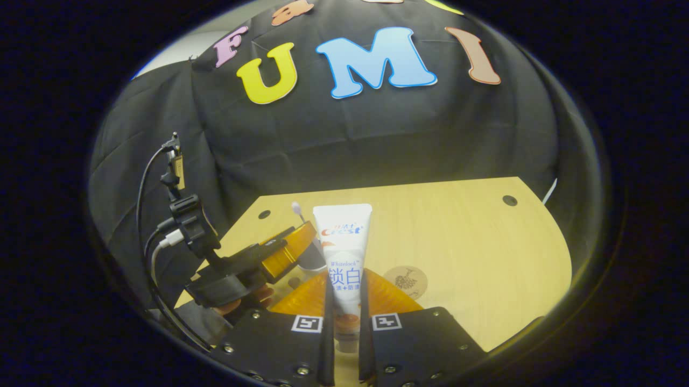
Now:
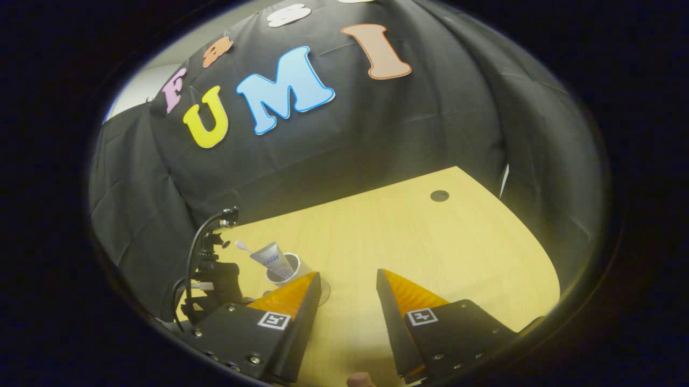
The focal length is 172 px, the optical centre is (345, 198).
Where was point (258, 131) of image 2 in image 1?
[336, 94]
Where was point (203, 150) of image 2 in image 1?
[256, 106]
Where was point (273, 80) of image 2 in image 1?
[367, 49]
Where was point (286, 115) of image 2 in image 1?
[377, 85]
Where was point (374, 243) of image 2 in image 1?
[463, 235]
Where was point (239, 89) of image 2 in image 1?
[319, 49]
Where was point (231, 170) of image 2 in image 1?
[287, 132]
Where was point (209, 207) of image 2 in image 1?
[244, 168]
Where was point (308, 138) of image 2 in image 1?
[396, 114]
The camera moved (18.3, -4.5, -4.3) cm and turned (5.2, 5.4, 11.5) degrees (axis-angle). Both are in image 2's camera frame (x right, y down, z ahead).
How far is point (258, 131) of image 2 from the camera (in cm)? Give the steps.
In image 1: (336, 94)
Lens distortion: too large to triangulate
Depth ≈ 56.1 cm
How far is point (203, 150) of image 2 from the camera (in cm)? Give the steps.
In image 1: (256, 106)
Lens distortion: too large to triangulate
Depth ≈ 60.4 cm
